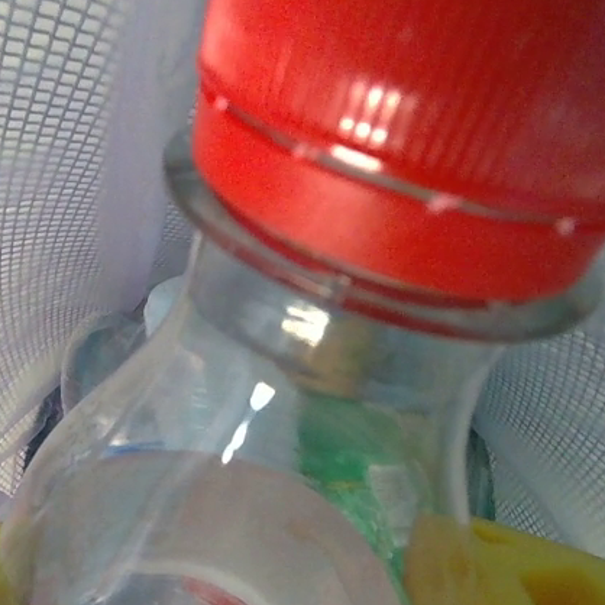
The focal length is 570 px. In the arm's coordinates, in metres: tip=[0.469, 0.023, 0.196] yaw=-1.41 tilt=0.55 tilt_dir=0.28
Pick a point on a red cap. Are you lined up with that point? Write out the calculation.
Red cap: at (445, 136)
Where the gripper would land: (237, 544)
Offset right in the picture ≈ 0.023 m
Offset up in the picture ≈ 0.049 m
Picture right, in the arm's axes = (cos(yaw), sin(yaw)) = (cos(-1.41), sin(-1.41)) = (0.160, -0.987)
Picture up, in the arm's axes = (-sin(yaw), cos(yaw)) = (0.987, 0.160)
Move = offset right * picture right + offset up * picture up = 0.023 * (0.160, -0.987) + 0.049 * (0.987, 0.160) = (0.052, -0.015) m
Target = tip + move = (0.469, 0.023) + (0.052, -0.015) = (0.521, 0.008) m
Distance to move = sqrt(0.052^2 + (-0.015)^2) = 0.054 m
Lined up (within 0.02 m)? 0.054 >= 0.02, so no
